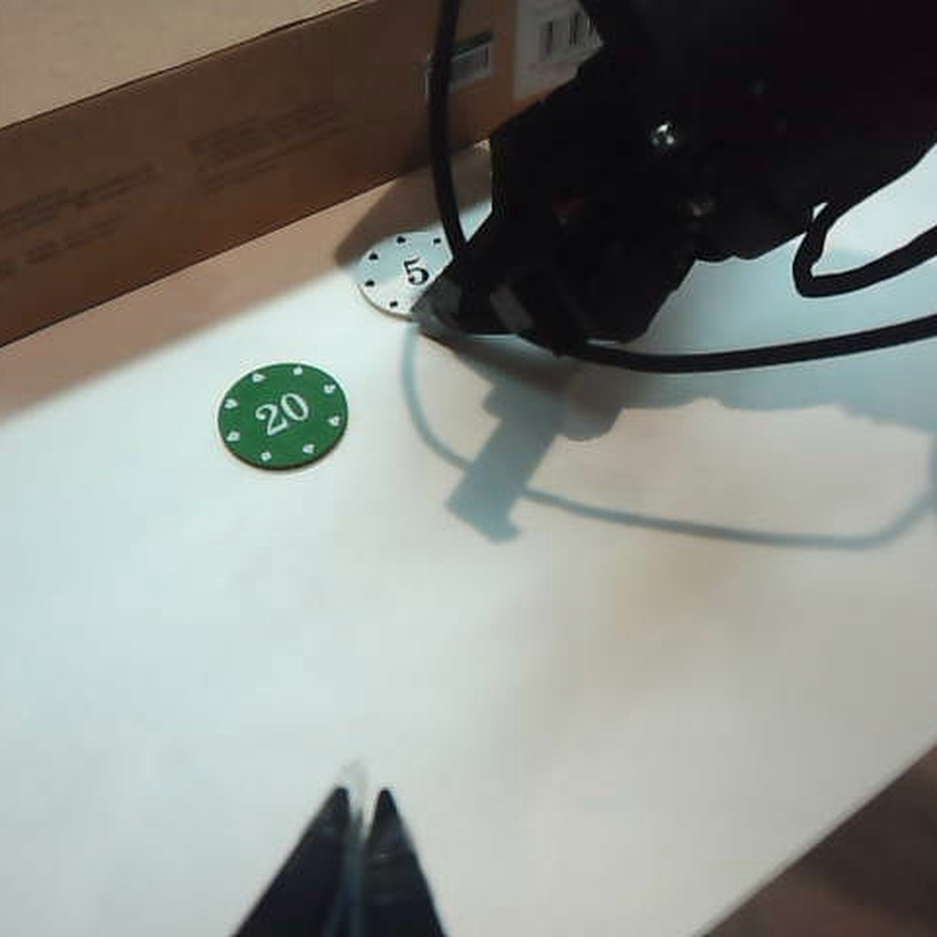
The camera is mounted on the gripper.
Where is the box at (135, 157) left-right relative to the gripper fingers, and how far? left by 8.3cm
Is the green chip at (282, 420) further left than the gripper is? yes
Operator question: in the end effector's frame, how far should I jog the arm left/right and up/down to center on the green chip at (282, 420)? left by 4.0cm / down by 3.4cm
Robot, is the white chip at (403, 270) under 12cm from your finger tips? no
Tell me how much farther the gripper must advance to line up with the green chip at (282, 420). 17.0cm
